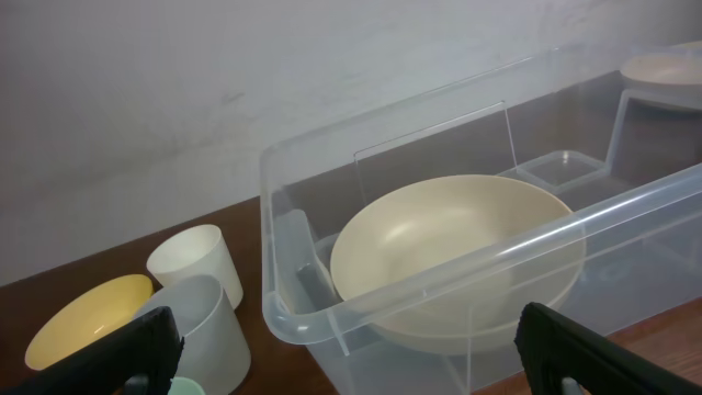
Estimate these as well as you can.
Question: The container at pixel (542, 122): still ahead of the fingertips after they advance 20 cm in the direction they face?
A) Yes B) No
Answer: A)

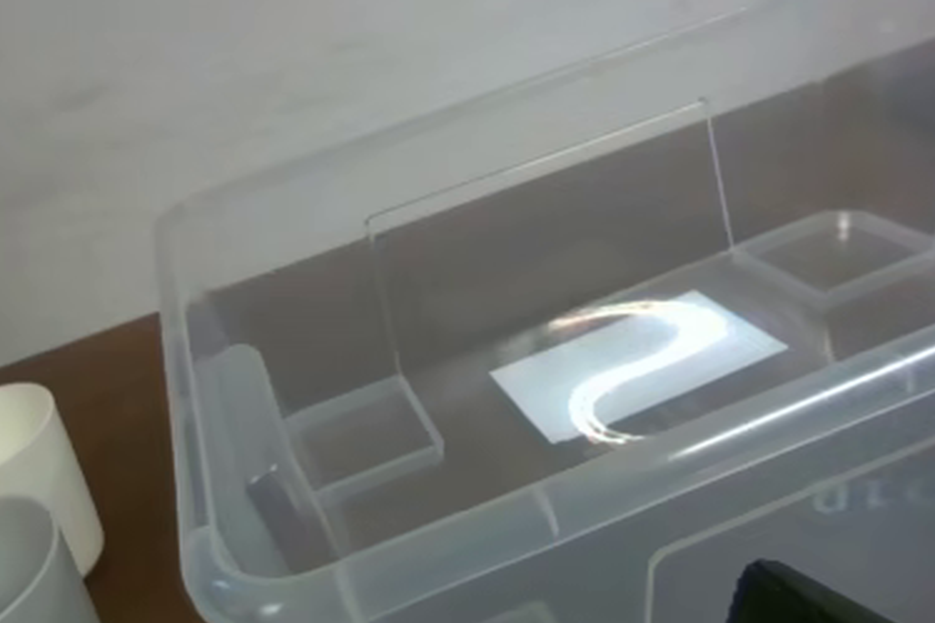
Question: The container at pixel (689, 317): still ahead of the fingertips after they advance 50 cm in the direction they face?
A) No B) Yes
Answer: A)

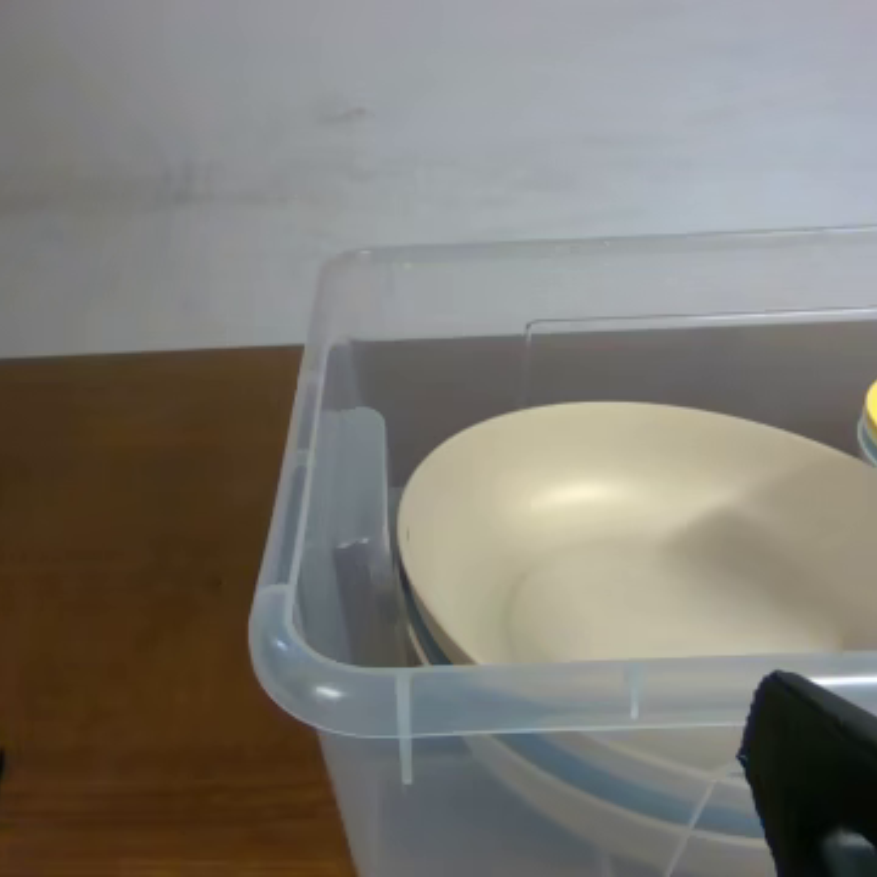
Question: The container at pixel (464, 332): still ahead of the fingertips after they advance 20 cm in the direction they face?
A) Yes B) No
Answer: A)

